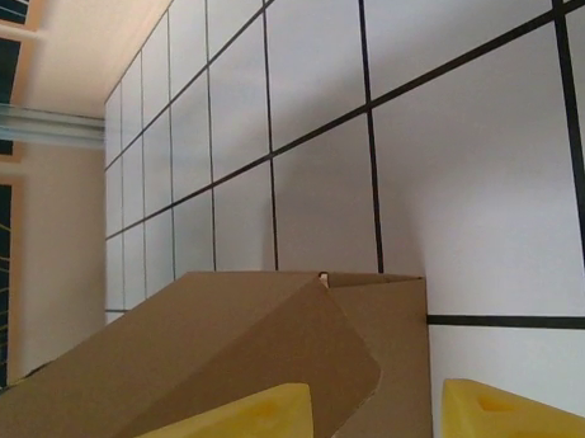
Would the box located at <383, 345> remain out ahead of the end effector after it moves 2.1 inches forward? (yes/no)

yes

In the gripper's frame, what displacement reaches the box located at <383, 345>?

0.2 inches to the right / 2.3 inches down / 3.4 inches forward

